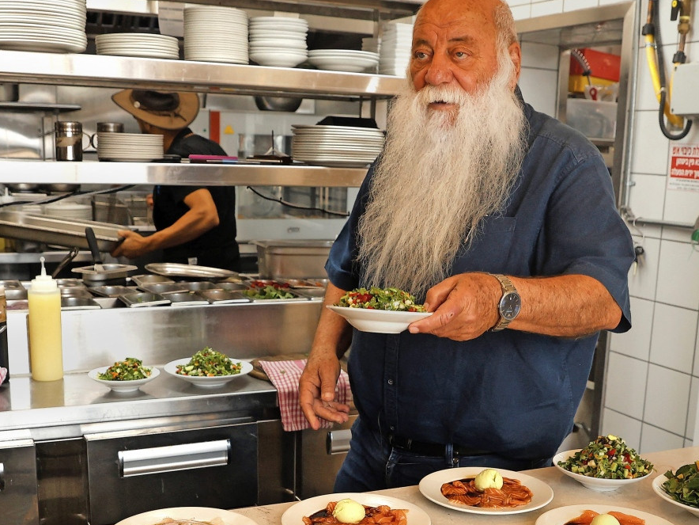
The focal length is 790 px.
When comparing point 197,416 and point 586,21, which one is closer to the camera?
point 197,416

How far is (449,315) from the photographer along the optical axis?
1.60m

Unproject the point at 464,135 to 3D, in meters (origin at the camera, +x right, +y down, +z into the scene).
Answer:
(0.31, -0.35, 2.18)

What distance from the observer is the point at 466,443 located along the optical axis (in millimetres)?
2034

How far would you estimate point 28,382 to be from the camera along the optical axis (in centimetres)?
275

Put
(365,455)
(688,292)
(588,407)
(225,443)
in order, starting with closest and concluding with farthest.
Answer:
(365,455), (225,443), (688,292), (588,407)

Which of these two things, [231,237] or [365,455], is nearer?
[365,455]

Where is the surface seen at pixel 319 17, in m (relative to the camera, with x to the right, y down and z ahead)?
(-0.16, -1.27, 4.08)

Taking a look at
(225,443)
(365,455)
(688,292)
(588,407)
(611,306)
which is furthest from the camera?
(588,407)

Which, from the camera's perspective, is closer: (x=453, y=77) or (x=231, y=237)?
(x=453, y=77)

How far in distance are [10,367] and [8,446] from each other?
0.55m

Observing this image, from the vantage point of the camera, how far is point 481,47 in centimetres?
211

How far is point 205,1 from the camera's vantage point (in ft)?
11.2

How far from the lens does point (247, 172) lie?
3125 millimetres

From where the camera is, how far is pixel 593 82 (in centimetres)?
582

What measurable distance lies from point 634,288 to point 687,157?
0.71 m

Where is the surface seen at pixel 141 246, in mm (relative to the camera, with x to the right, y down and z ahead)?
(-1065, -81, 3994)

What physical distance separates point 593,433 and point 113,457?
287 cm

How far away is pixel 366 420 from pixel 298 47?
63.0 inches

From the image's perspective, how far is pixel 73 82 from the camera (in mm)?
3066

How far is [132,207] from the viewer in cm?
499

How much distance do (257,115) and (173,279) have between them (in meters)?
1.78

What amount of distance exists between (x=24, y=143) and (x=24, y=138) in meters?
0.04
